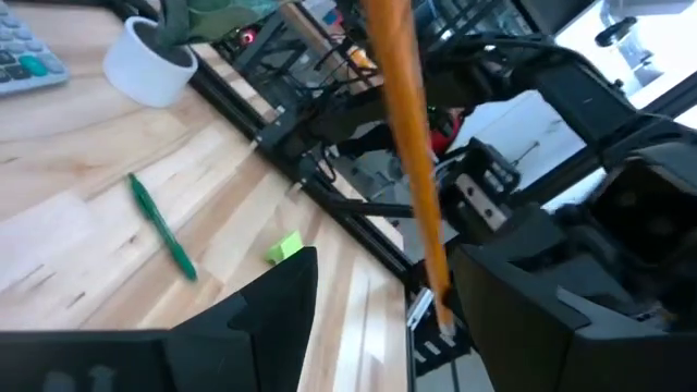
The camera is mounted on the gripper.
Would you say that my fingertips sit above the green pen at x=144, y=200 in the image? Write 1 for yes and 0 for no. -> 0
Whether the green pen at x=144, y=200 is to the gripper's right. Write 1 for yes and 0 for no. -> 0
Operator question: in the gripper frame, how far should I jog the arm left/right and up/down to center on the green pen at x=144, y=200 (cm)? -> left by 23.9 cm, then down by 7.7 cm
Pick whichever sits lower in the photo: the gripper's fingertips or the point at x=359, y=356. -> the point at x=359, y=356
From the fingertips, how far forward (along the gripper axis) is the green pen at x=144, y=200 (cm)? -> 26.3 cm
